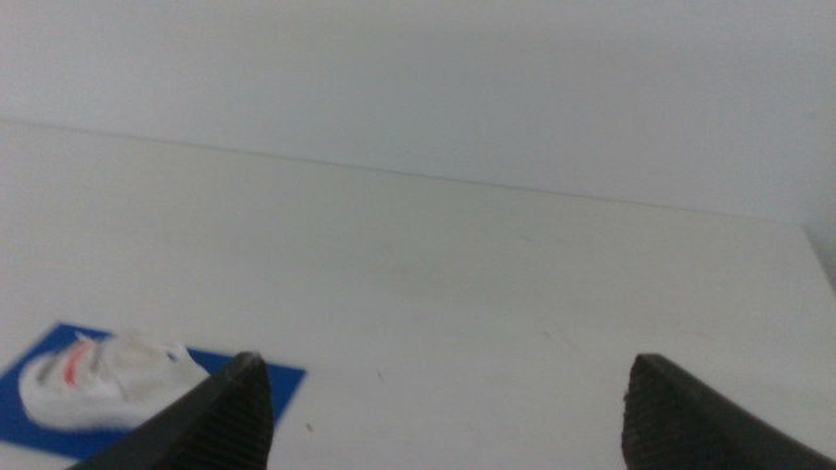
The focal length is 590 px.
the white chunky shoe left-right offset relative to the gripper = left 19.1 cm
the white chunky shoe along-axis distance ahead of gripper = 19.1 cm
